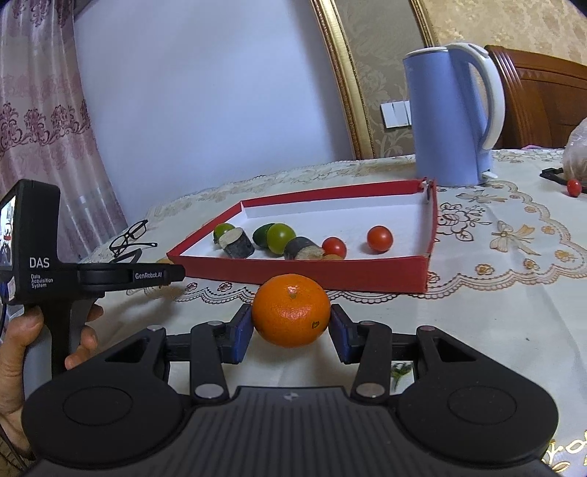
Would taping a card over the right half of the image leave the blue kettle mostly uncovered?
no

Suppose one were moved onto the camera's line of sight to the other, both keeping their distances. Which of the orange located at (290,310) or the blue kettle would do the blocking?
the orange

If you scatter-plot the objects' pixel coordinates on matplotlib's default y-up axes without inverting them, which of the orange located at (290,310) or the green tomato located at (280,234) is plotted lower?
the green tomato

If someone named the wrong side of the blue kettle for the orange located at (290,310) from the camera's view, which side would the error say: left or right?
right

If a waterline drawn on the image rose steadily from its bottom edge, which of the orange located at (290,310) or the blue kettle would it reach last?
the blue kettle

